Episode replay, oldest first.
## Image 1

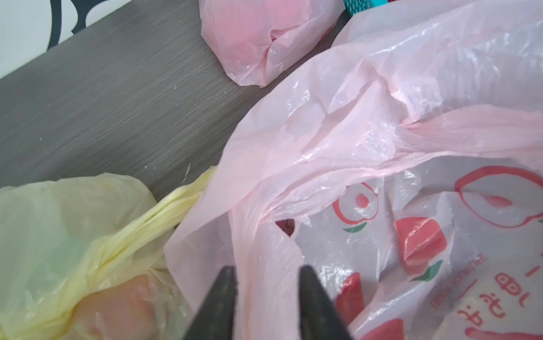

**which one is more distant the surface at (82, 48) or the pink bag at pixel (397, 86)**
The surface at (82, 48).

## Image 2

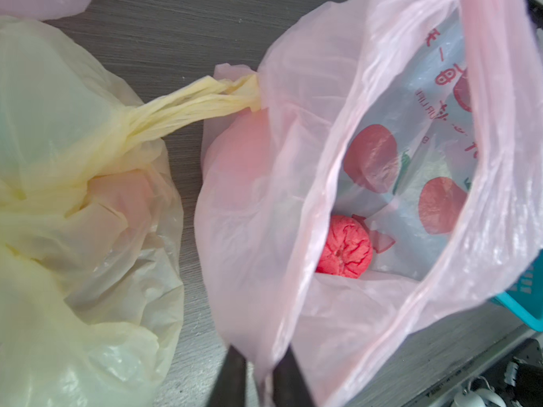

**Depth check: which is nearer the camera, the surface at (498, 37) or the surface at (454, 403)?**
The surface at (498, 37).

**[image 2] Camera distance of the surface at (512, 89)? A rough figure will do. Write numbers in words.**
Eleven centimetres.

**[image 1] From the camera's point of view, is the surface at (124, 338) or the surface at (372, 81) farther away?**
The surface at (124, 338).

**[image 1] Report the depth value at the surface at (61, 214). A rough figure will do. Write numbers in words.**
Seventeen centimetres.

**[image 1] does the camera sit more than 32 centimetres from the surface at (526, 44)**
No.

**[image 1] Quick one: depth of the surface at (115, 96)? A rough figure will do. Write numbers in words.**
Thirty-three centimetres.

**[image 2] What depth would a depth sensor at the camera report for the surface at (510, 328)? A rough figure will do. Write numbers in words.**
Fifty-one centimetres.

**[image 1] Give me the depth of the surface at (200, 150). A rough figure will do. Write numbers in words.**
Thirty centimetres.

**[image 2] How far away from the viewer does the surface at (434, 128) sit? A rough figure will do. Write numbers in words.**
Twenty-three centimetres.

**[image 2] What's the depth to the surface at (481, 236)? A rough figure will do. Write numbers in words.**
Twelve centimetres.

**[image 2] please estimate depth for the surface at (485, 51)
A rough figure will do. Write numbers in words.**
Eleven centimetres.

